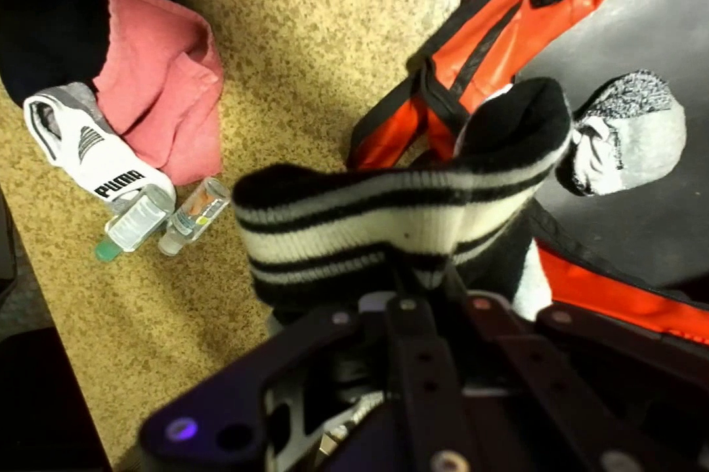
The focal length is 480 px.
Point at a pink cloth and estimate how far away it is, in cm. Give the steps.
Location: (159, 80)
Edge pixels: (98, 90), (220, 93)
Size in pixels = √((220 - 98)² + (93 - 90)²) = 122 px
Actual size ≈ 10.9 cm
Distance = focal length · actual size / size in pixels = 480 · 10.9 / 122 = 42.9 cm
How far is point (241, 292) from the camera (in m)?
0.554
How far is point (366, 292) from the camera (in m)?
0.154
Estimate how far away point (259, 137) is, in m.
0.496
